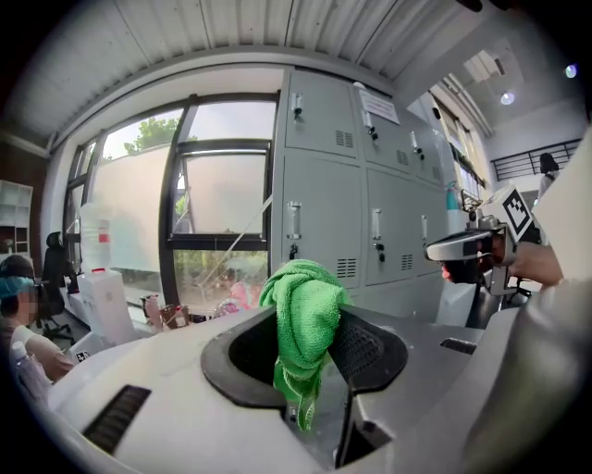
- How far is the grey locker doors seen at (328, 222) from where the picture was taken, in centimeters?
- 42.4 centimeters
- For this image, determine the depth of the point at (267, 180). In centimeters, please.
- 118.1 centimeters
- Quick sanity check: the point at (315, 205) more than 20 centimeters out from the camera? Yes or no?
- yes
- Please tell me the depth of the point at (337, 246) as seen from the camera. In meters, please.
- 0.430 meters
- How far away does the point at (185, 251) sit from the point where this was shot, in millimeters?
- 1026 millimeters
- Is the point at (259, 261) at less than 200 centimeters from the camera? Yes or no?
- yes
